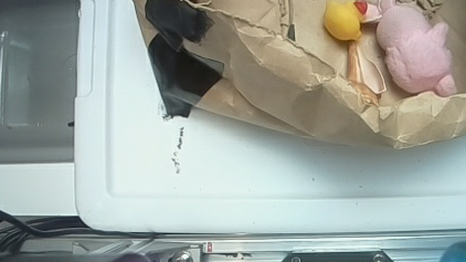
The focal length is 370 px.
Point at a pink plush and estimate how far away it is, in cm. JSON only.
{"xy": [417, 48], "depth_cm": 24.7}
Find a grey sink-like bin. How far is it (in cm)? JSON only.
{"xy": [7, 76], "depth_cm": 30.2}
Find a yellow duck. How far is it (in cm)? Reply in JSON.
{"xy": [343, 20], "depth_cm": 25.8}
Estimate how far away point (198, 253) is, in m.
0.274
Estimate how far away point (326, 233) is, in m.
0.275
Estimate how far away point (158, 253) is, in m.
0.276
